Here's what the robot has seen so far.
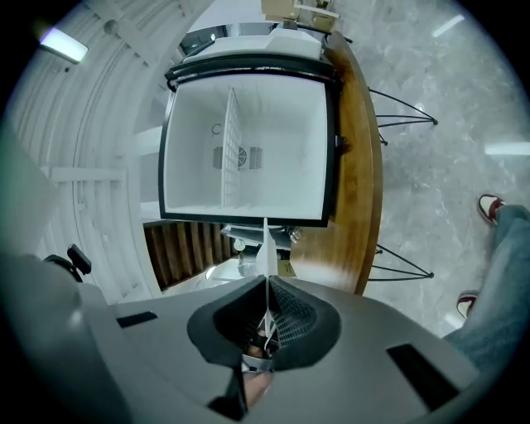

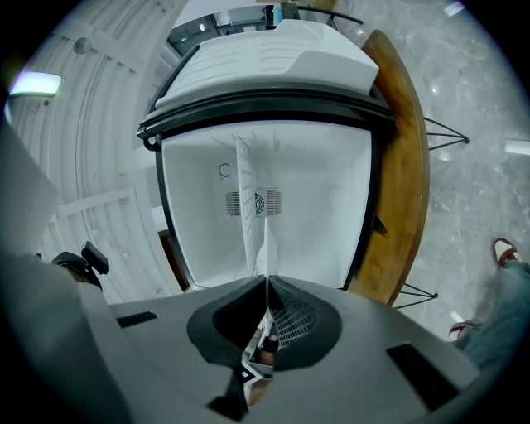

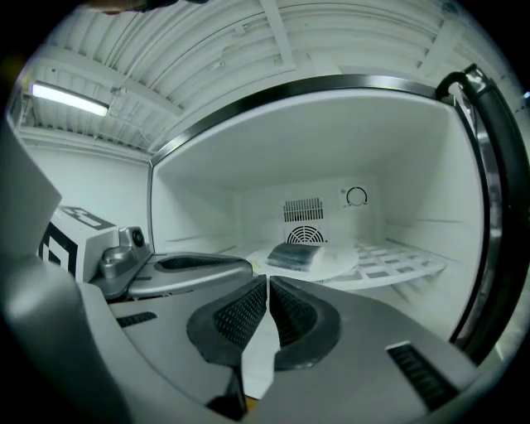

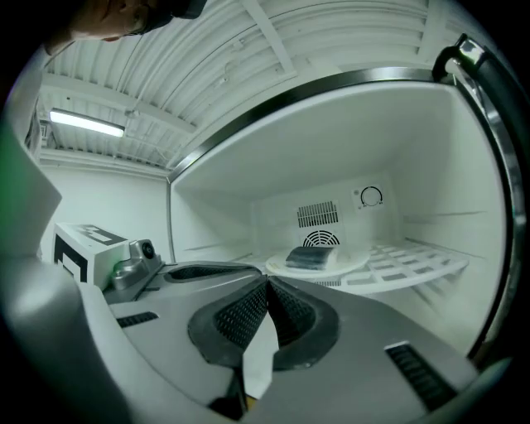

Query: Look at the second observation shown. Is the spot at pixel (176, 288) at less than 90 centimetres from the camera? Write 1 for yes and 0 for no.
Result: 0
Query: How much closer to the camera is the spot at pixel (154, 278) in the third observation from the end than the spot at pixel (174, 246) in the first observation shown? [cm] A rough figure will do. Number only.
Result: 60
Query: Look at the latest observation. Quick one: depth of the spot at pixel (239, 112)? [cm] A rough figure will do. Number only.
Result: 177
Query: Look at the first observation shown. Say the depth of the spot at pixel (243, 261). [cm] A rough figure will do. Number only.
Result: 265
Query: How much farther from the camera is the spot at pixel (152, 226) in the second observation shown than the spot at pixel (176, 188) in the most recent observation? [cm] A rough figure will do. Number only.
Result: 155
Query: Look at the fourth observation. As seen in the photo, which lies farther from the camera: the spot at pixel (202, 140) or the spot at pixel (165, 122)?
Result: spot at pixel (202, 140)
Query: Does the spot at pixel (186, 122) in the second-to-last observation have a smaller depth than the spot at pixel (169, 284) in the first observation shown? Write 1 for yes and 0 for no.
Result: 1
